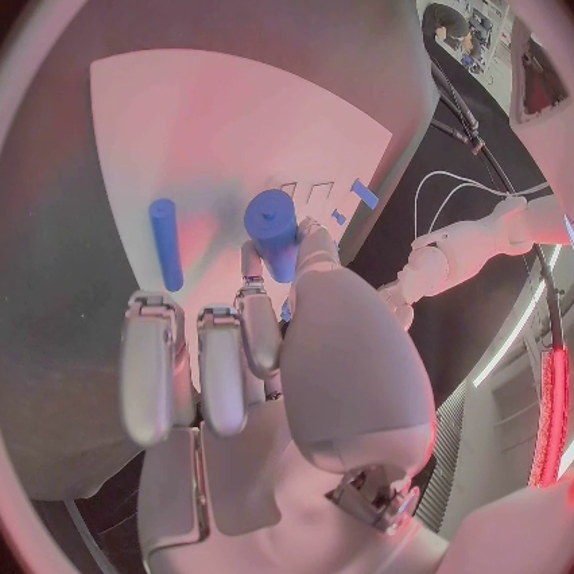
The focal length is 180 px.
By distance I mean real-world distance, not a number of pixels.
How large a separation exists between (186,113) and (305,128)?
3.74 inches

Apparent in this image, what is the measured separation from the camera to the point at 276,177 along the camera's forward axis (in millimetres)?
141

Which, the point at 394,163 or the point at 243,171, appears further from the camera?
the point at 394,163

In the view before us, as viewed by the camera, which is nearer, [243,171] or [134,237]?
[134,237]

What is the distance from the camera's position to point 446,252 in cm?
29.7

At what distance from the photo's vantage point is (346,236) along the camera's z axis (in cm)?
45.6

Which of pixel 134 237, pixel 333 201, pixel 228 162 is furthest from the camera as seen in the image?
pixel 333 201

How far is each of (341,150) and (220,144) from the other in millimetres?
148

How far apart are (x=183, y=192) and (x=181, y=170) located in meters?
0.012

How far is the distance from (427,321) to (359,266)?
1.487 feet

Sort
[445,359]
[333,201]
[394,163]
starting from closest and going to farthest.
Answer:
[333,201]
[394,163]
[445,359]

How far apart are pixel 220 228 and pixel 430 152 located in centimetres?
77.4

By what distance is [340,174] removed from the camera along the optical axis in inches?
8.29

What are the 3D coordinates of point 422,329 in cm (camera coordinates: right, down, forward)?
(71.4, 17.9, 79.1)

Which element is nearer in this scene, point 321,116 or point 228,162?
point 228,162

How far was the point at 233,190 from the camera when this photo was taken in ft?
0.392

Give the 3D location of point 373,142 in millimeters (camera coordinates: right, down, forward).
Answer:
(129, -177, 223)

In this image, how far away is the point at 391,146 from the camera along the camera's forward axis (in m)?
0.289

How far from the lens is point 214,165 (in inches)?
3.81

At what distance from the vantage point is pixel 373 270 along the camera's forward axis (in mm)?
778

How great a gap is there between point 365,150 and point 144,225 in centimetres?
27.2

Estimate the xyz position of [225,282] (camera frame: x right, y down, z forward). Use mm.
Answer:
(-62, -4, 178)

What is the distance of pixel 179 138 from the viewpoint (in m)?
0.071
